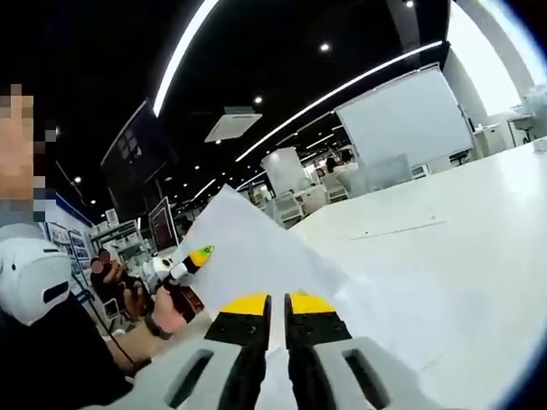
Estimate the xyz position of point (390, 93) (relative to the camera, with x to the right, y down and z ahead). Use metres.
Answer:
(0.772, -0.753, 0.931)

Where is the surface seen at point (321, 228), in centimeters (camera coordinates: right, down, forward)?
(19.8, 9.5, 76.6)

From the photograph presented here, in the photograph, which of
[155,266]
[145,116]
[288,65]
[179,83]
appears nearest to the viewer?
[155,266]

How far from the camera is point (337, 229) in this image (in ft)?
2.121

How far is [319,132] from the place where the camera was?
5.243 m

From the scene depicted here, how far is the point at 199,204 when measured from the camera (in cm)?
526.9

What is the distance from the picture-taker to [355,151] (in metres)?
1.211

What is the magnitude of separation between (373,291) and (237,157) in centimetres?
550.3

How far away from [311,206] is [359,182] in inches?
99.92

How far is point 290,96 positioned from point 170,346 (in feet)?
14.320

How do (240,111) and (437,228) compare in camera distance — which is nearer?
(437,228)

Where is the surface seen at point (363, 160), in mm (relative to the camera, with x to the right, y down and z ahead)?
(627, -315, 1194)

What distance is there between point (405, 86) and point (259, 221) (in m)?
1.315

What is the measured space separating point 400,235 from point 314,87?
4.207 m

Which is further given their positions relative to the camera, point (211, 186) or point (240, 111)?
point (211, 186)

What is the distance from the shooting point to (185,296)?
0.325 metres

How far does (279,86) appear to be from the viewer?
10.492 feet

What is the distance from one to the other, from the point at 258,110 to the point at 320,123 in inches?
95.16

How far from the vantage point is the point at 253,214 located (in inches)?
13.99

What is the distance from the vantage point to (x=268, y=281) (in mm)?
303

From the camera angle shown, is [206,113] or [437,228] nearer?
[437,228]

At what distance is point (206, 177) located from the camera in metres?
5.348

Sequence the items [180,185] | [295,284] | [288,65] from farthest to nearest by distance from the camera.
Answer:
1. [180,185]
2. [288,65]
3. [295,284]
